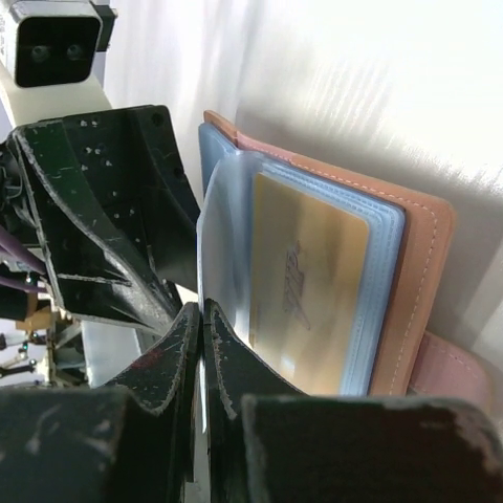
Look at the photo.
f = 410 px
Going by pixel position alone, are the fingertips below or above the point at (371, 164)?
below

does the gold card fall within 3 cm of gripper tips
no

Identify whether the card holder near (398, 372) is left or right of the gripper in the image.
right

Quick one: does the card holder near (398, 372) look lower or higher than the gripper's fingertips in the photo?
lower

